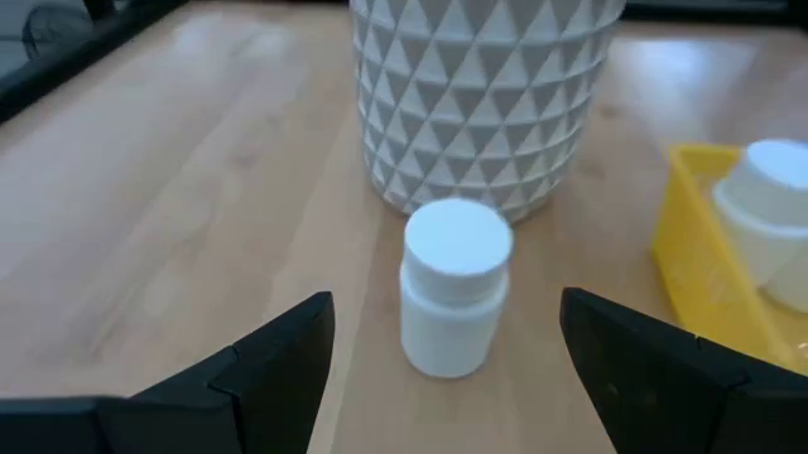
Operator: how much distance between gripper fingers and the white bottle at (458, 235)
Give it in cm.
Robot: about 3 centimetres
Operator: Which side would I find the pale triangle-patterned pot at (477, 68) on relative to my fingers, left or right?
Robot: right
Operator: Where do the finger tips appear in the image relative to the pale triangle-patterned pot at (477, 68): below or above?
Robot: below
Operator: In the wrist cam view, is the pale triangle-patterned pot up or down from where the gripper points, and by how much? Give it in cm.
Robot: up 6 centimetres
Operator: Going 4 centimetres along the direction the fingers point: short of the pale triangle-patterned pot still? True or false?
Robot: true
